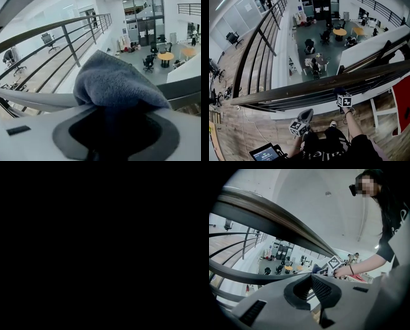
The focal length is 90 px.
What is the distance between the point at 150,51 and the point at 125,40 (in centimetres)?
250.0

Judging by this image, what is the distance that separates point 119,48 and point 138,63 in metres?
2.991

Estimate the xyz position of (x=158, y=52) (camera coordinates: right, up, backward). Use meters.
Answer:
(4.437, 1.953, -5.652)

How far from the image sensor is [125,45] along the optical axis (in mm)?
7739

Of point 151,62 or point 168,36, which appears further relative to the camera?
point 168,36

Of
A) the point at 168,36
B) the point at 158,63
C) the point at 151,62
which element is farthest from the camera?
the point at 168,36

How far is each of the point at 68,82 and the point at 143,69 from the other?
518.2cm

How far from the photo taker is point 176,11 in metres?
4.404

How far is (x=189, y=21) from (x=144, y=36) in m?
4.236

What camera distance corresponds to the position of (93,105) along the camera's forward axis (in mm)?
112

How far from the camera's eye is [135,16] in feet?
19.983

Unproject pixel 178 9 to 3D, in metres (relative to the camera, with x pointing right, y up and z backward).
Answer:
(6.610, 5.727, -4.237)

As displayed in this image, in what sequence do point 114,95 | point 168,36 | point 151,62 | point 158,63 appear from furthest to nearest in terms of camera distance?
point 168,36 → point 158,63 → point 151,62 → point 114,95

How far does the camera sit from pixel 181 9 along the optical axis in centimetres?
389.0

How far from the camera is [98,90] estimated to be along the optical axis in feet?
0.332

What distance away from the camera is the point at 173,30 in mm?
5629

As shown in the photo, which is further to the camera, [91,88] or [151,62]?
[151,62]

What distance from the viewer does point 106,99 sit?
9.9 centimetres

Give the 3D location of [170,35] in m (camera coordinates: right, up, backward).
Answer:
(6.481, 3.876, -5.961)

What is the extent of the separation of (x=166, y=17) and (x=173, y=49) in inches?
116.88

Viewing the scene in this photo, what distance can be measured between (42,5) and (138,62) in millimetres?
7804

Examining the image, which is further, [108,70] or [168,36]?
[168,36]

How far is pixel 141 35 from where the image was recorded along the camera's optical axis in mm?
7023
